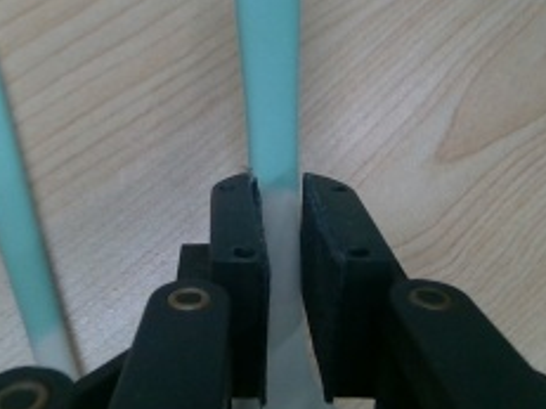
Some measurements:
depth at the mint-green utensil near (268,36) (millimetres): 107
the point at (128,1) observed depth (millimetres): 164
closer one (the point at (173,79), the point at (91,367)): point at (91,367)
camera-to-point at (218,147) distance (millimetres): 151
